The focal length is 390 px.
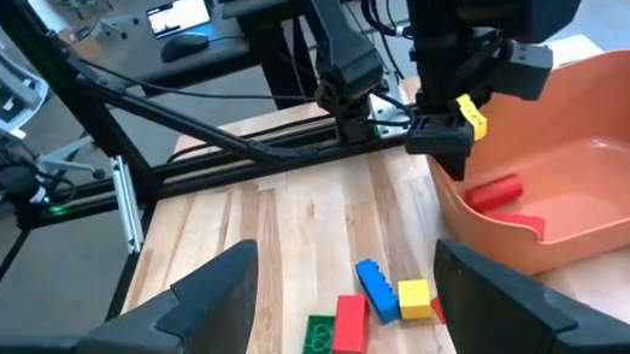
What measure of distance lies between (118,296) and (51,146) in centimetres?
281.6

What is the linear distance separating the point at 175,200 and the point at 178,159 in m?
0.10

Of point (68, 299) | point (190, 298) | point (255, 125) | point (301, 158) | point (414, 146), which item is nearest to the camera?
point (190, 298)

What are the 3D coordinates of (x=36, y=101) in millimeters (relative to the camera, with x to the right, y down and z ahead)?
(-1470, -397, 2029)

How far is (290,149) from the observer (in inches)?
24.91

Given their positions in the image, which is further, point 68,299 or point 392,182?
point 68,299

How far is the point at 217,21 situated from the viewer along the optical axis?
1.00 meters

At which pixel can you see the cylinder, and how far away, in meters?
(494, 192), 0.477 meters

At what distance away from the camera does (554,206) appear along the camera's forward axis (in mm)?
460

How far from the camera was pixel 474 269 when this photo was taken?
0.08 meters

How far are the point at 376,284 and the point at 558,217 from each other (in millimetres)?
227

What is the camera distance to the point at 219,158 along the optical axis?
26.77 inches

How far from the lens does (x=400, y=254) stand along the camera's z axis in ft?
1.55

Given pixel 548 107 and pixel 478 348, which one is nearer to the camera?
pixel 478 348

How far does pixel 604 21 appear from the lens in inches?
90.18

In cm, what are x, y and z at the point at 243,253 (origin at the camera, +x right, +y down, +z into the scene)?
(-1.7, 1.9, 9.4)

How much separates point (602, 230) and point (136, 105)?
56.4 cm

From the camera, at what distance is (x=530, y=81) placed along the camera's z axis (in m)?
0.35
